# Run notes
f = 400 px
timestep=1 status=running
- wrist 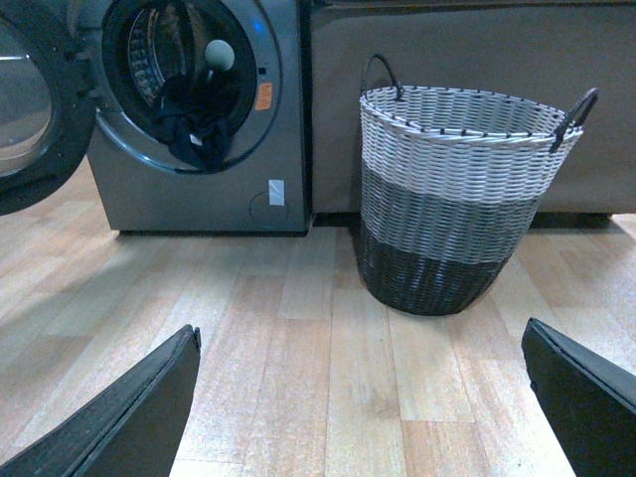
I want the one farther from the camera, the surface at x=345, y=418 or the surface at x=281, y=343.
That's the surface at x=281, y=343.

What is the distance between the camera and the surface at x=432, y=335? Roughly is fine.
Looks like 86 centimeters.

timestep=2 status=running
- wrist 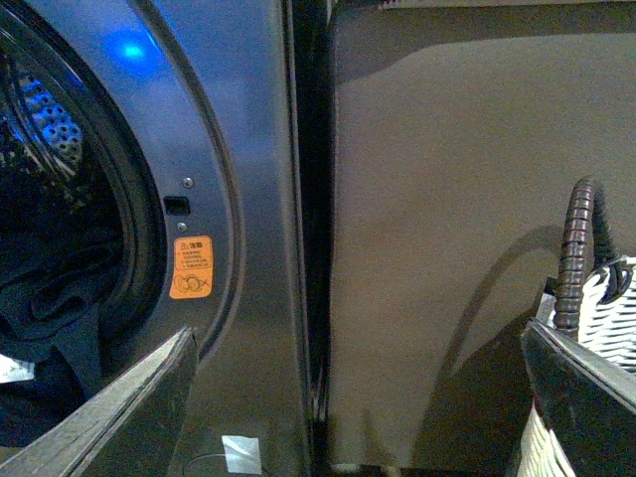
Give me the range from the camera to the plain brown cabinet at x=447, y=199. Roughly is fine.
30 centimeters from the camera.

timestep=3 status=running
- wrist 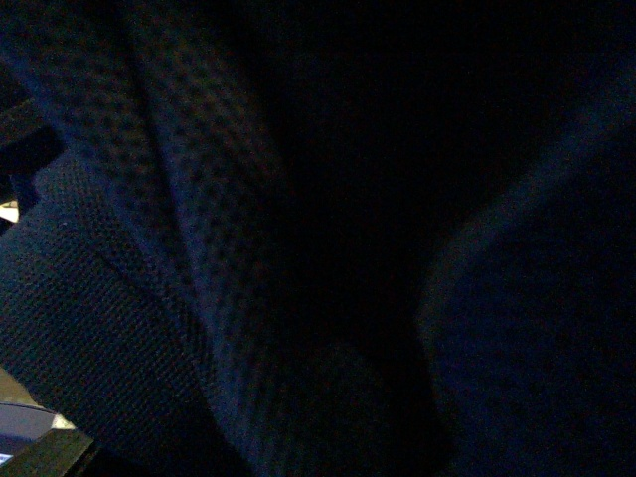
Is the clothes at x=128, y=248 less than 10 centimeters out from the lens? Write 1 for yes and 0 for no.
1

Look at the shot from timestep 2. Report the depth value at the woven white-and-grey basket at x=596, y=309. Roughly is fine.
Depth: 29 centimeters.

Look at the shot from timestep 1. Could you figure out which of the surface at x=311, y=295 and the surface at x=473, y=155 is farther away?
It would be the surface at x=311, y=295.

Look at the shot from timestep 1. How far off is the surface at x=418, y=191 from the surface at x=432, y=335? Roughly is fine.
Looks like 32 centimeters.

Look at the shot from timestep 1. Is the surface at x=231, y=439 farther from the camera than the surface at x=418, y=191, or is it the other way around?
The more distant is the surface at x=418, y=191.

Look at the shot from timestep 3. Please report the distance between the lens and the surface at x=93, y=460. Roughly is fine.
Maybe 6 centimeters.

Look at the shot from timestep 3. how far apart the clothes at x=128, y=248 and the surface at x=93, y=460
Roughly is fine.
Around 3 centimeters, point to point.

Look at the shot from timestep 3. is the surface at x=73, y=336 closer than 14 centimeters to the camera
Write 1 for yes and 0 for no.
1

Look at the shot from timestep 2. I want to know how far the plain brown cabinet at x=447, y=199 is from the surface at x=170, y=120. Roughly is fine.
20 centimeters

